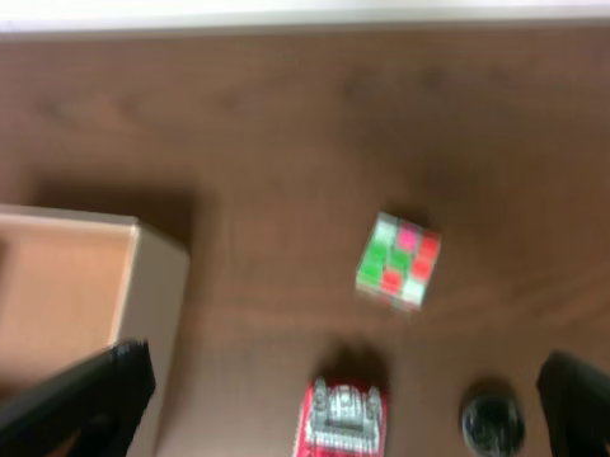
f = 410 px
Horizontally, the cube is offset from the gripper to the right.
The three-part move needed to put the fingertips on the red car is 0.002 m right, 0.183 m down and 0.144 m forward.
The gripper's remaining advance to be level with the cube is 0.224 m.
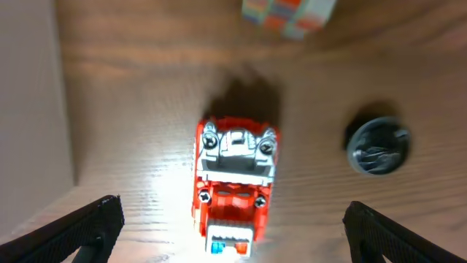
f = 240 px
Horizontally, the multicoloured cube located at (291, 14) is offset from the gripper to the right.
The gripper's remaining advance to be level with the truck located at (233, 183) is 0.063 m.
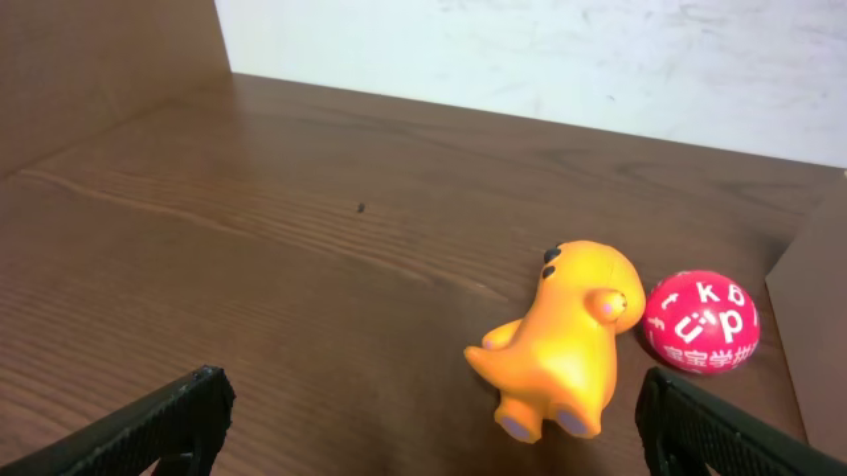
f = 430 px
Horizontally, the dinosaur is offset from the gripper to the right.
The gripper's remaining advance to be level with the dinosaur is 0.099 m.
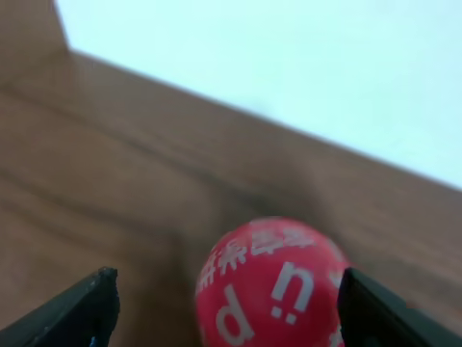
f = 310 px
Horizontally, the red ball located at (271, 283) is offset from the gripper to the right.
